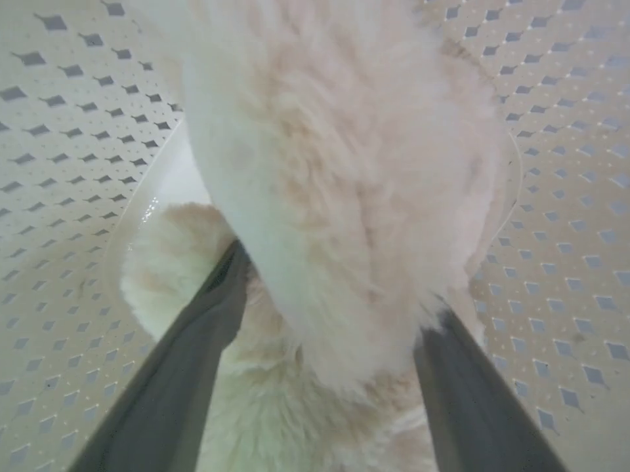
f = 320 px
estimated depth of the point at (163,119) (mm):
165
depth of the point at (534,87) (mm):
135
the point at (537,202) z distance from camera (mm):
170
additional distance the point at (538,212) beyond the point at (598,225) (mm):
34
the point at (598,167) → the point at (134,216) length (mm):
253
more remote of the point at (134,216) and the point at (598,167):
point at (134,216)
